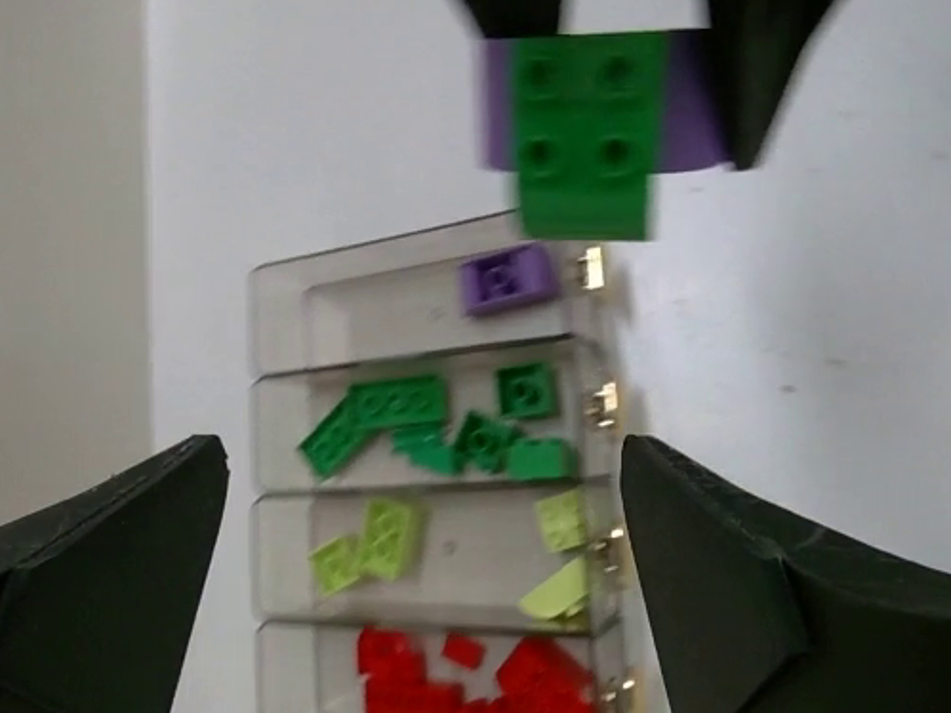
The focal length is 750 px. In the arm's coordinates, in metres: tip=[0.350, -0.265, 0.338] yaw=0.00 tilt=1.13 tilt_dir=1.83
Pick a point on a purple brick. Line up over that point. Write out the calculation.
Purple brick: at (513, 277)
Spot straight below the gripper: (702, 482)
Offset right in the image ≈ -0.102 m
Offset up in the image ≈ 0.130 m
Image right, in the arm's axes = (cos(yaw), sin(yaw)) = (cos(0.00), sin(0.00)) = (1.000, 0.000)
Image up, in the arm's axes = (-sin(yaw), cos(yaw)) = (0.000, 1.000)
Move = offset right · image right + offset up · image up = -0.102 · (1.000, 0.000) + 0.130 · (0.000, 1.000) = (-0.102, 0.130) m
Goal = tip + move = (0.350, -0.265) + (-0.102, 0.130) = (0.248, -0.135) m
Length of the move = √((-0.102)² + 0.130²) = 0.165 m
Lined up before the move (within 0.02 m)? 0.165 ≥ 0.02, so no
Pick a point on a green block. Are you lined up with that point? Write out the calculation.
Green block: at (586, 90)
Spot straight below the gripper: (702, 482)
Offset right in the image ≈ 0.035 m, after correcting for the viewing angle (in raw pixels, the point is left of the landing spot)
Offset up in the image ≈ 0.075 m
Image right, in the arm's axes = (cos(yaw), sin(yaw)) = (cos(0.00), sin(0.00)) = (1.000, 0.000)
Image up, in the arm's axes = (-sin(yaw), cos(yaw)) = (0.000, 1.000)
Move = offset right · image right + offset up · image up = 0.035 · (1.000, 0.000) + 0.075 · (0.000, 1.000) = (0.035, 0.075) m
Goal = tip + move = (0.350, -0.265) + (0.035, 0.075) = (0.385, -0.190) m
Length of the move = √(0.035² + 0.075²) = 0.083 m
Lined up (within 0.02 m)? 0.083 ≥ 0.02, so no
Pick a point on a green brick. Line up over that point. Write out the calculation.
Green brick: at (391, 401)
Spot straight below the gripper: (702, 482)
Offset right in the image ≈ -0.192 m
Offset up in the image ≈ 0.057 m
Image right, in the arm's axes = (cos(yaw), sin(yaw)) = (cos(0.00), sin(0.00)) = (1.000, 0.000)
Image up, in the arm's axes = (-sin(yaw), cos(yaw)) = (0.000, 1.000)
Move = offset right · image right + offset up · image up = -0.192 · (1.000, 0.000) + 0.057 · (0.000, 1.000) = (-0.192, 0.057) m
Goal = tip + move = (0.350, -0.265) + (-0.192, 0.057) = (0.158, -0.208) m
Length of the move = √((-0.192)² + 0.057²) = 0.200 m
Lined up before the move (within 0.02 m)? 0.200 ≥ 0.02, so no
